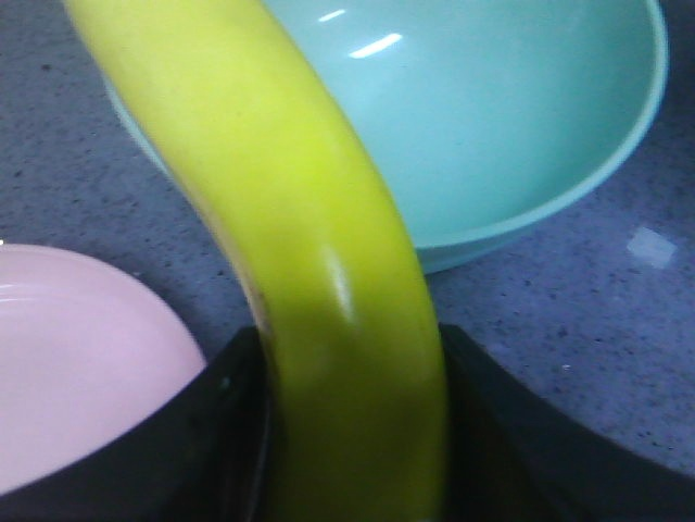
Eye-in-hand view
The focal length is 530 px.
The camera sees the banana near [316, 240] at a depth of 0.09 m.
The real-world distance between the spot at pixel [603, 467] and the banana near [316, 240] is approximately 0.05 m.
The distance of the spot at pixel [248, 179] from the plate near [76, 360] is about 0.17 m.
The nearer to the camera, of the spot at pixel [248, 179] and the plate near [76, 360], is the spot at pixel [248, 179].
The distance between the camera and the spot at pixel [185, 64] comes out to 0.09 m.
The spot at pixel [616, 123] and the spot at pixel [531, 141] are 0.05 m apart.
